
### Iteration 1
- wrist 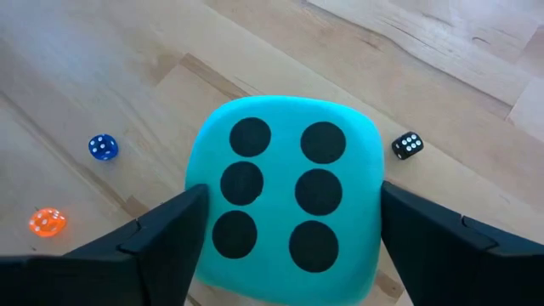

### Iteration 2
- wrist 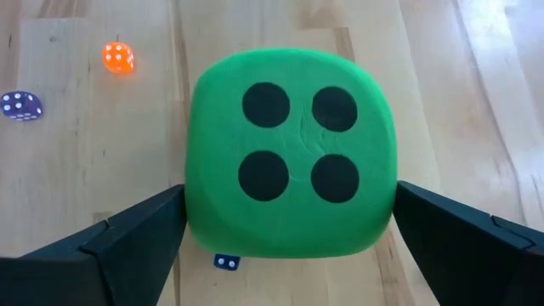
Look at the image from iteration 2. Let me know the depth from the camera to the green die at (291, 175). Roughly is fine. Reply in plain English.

The green die at (291, 175) has a depth from the camera of 95 millimetres.

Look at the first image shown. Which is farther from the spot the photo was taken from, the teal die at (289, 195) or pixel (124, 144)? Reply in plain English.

Of the teal die at (289, 195) and pixel (124, 144), the more distant from the viewpoint is pixel (124, 144).


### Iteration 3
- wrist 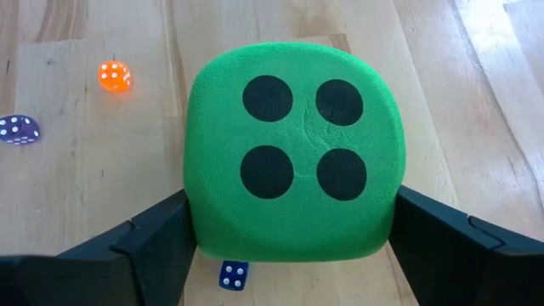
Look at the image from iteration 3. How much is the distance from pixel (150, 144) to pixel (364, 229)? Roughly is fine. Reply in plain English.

Pixel (364, 229) lies at a distance from pixel (150, 144) of about 134 millimetres.


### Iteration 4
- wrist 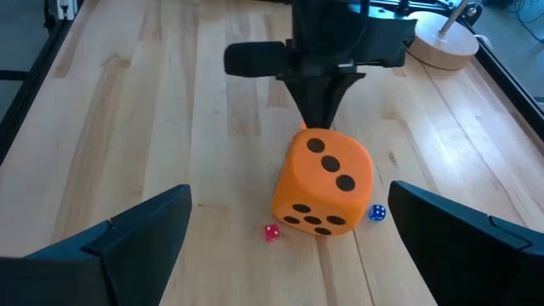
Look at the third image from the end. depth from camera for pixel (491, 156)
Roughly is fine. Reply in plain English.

Pixel (491, 156) is at a depth of 191 millimetres.

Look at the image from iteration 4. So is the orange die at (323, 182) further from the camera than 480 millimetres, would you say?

no

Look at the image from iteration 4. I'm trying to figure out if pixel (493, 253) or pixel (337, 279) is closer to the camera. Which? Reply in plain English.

Of pixel (493, 253) and pixel (337, 279), the camera is closer to pixel (493, 253).

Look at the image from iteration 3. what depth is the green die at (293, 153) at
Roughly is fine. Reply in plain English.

The green die at (293, 153) lies at roughly 90 millimetres from the camera.

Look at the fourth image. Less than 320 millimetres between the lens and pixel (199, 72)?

no

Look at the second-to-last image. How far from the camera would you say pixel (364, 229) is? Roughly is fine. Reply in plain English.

The distance from the camera to pixel (364, 229) is 89 millimetres.

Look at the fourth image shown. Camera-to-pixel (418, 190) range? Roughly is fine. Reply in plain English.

The distance from the camera to pixel (418, 190) is 97 millimetres.

